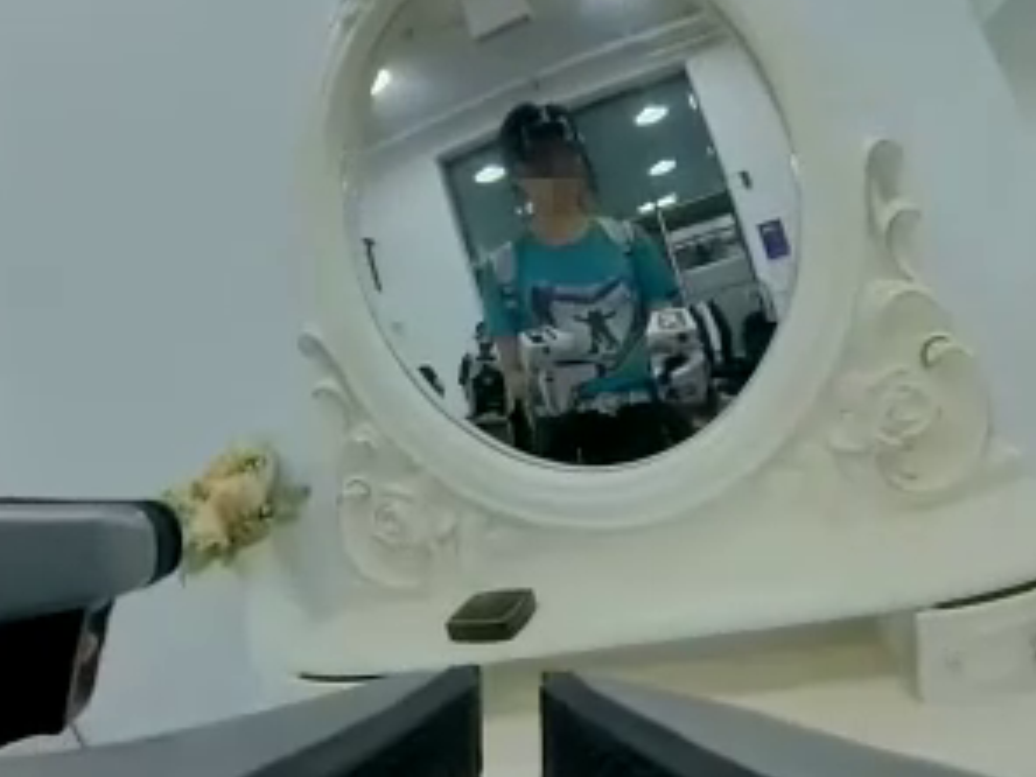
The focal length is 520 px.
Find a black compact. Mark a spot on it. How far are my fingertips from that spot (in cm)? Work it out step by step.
Where the fingertips would meet: at (476, 661), depth: about 10.7 cm
Black compact: at (495, 621), depth: about 42.5 cm
Forward = object depth - fingertip depth = 42.5 - 10.7 = 31.8 cm
Right of the fingertips: about -0.5 cm
Down from the fingertips: about 12.2 cm
Straight-line distance = sqrt(forward^2 + right^2 + down^2) = sqrt(31.8^2 + (-0.5)^2 + 12.2^2) = 34.1 cm
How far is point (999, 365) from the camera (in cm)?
35.8
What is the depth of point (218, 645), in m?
0.769
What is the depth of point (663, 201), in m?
0.472
